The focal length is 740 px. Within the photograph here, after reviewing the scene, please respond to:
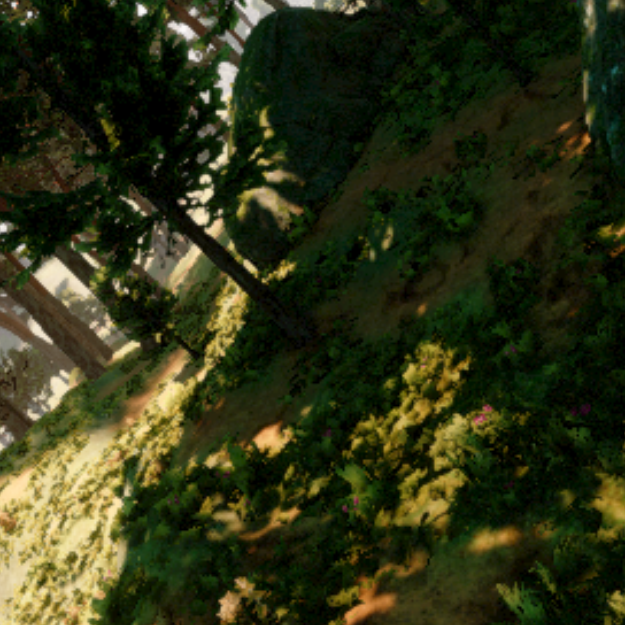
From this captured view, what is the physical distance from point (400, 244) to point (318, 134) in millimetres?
4693

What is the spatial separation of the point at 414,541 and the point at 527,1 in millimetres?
9909

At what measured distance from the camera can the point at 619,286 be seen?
263 inches

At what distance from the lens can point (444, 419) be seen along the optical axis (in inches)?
301

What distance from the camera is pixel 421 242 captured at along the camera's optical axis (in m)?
10.9

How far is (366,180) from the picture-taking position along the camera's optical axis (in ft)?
43.7

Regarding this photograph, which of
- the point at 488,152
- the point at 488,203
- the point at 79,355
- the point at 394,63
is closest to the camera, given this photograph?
the point at 488,203

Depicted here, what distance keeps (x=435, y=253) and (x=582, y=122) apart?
8.30ft

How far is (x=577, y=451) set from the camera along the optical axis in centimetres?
590

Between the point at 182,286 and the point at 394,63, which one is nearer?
the point at 394,63

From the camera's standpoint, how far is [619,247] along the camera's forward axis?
24.1 ft

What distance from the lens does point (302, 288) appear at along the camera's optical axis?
1258 cm

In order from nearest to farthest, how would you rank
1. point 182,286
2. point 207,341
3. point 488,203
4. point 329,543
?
point 329,543, point 488,203, point 207,341, point 182,286

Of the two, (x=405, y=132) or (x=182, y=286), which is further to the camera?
(x=182, y=286)

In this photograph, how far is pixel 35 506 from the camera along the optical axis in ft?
66.7

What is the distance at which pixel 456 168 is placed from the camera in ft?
37.3

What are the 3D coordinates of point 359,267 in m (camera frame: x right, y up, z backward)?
(0.71, 0.78, -11.94)

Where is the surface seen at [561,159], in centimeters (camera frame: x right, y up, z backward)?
(308, 197, -943)

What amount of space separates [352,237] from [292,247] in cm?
194

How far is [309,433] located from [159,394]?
13.3 meters

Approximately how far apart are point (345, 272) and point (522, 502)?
641 cm

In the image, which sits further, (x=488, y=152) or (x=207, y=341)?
(x=207, y=341)

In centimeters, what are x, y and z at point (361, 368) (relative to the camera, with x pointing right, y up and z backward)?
(60, -67, -989)
